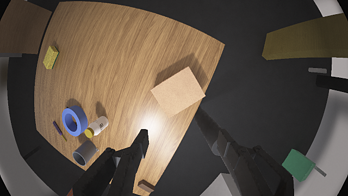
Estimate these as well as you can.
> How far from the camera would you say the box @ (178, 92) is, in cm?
30.8 centimeters
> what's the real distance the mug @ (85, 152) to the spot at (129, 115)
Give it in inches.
9.6 inches
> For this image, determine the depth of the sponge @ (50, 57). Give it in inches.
11.0 inches
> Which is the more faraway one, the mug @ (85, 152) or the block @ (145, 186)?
The block
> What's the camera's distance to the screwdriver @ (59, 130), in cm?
36.6 centimeters
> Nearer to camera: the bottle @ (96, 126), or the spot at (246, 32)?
The bottle @ (96, 126)
